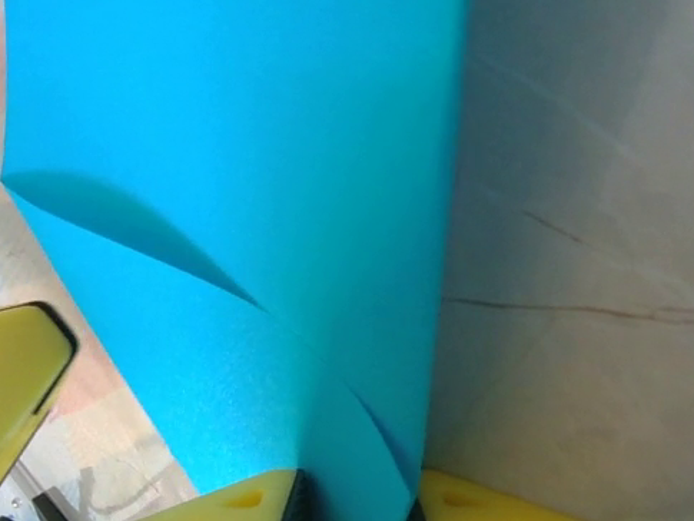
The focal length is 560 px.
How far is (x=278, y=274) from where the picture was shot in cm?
7.8

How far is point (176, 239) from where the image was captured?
0.090m

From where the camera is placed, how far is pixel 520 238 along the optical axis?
0.203 feet

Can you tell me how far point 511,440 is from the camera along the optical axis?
0.073 m

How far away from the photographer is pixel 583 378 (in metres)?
0.062

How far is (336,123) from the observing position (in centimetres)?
6.6

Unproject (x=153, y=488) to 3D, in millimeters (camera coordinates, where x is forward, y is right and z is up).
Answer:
(205, -72, -85)

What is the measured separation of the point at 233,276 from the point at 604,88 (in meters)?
0.055

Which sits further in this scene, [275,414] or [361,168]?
[275,414]

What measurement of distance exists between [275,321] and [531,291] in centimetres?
3.7

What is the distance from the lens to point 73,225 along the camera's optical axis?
106mm

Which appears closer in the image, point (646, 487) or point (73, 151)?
point (646, 487)

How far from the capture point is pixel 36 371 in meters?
0.122

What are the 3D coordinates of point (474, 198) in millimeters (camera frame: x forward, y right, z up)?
(64, 14, 7)

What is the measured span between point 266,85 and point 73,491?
0.351 m

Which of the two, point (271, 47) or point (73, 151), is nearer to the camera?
point (271, 47)

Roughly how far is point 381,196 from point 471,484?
4.4cm

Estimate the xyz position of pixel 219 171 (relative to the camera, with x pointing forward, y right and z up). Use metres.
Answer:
(0.079, -0.018, 0.012)

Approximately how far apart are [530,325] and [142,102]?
63 mm

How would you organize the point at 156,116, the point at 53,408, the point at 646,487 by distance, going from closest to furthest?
the point at 646,487
the point at 156,116
the point at 53,408

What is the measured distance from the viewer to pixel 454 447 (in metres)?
0.081

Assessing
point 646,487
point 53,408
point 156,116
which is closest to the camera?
point 646,487
